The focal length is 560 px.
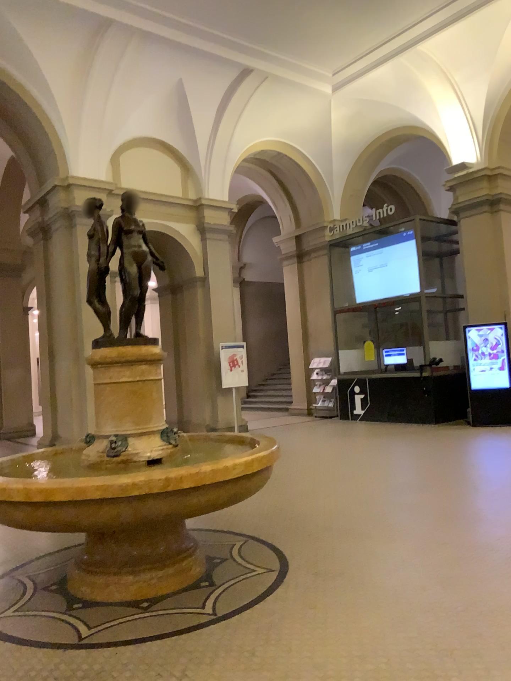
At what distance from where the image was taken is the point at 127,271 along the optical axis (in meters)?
3.73

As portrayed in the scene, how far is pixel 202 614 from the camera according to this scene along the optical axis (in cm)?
300

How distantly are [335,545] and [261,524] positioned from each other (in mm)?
759

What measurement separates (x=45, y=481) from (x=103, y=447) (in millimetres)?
649

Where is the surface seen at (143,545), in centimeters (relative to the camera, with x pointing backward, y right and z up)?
(-351, -69, -132)

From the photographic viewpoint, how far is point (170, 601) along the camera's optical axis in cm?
322

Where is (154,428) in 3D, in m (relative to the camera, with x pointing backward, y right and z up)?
(-3.72, -0.66, -0.63)

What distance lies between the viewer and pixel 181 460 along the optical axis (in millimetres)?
3342

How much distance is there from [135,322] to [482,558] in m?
2.67

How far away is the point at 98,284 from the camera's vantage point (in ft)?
12.3

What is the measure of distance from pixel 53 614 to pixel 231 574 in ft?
3.47

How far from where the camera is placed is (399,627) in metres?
2.70

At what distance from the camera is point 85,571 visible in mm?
3410

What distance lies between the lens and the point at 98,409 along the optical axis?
359 centimetres

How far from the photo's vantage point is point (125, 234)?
12.3 feet

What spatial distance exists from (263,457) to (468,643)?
1.42 meters

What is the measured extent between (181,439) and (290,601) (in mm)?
1397

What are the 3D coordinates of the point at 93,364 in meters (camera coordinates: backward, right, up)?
(-3.61, -1.03, -0.20)
